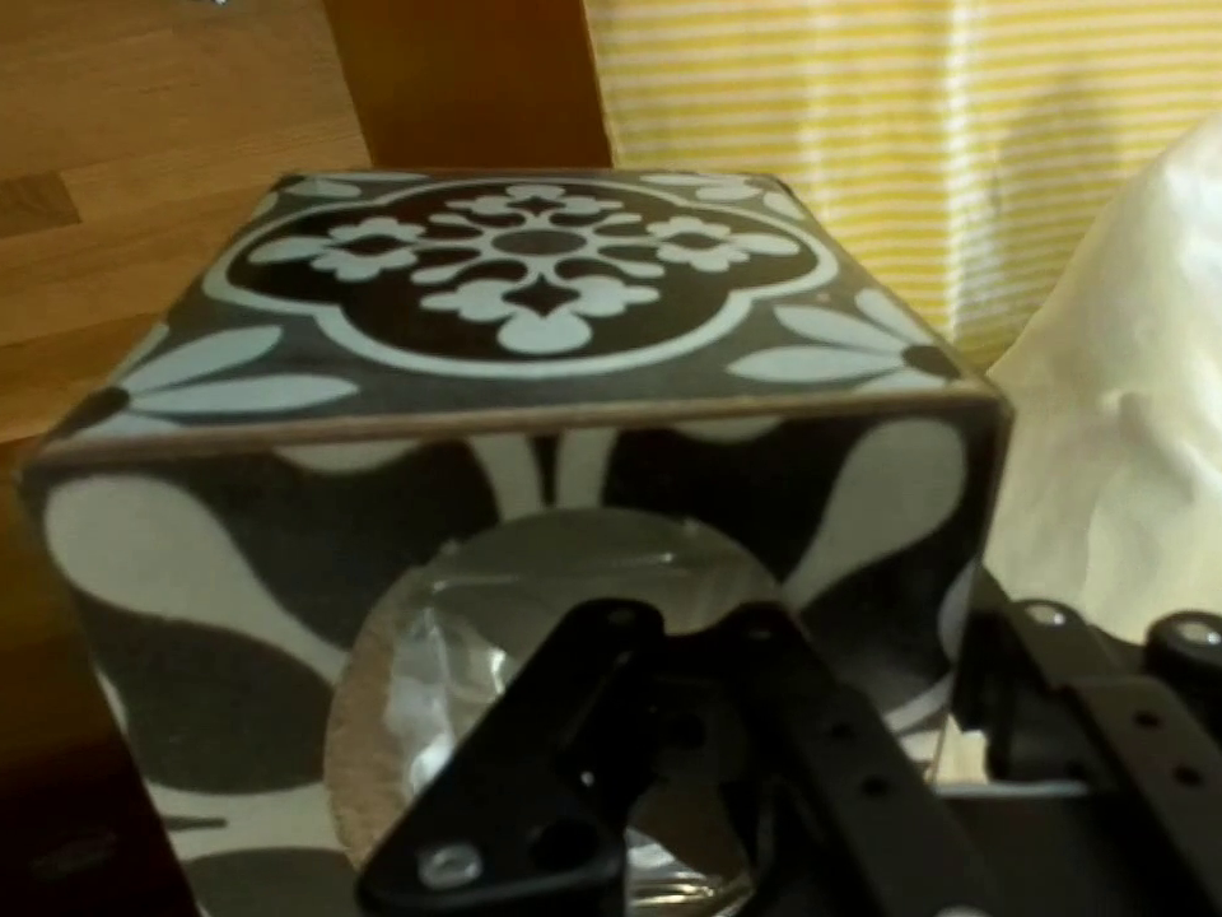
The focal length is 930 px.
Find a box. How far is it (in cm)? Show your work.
Position in the image: (465, 352)
Opposite edges: (83, 623), (939, 340)
Size in pixels = √((939 - 83)² + (623 - 340)²) = 902 px
True size ≈ 11.5 cm
Depth = focal length × true size / size in pixels = 930 × 11.5 / 902 = 11.9 cm
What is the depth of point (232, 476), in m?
0.106
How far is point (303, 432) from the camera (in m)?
0.105
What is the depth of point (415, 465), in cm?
11.0
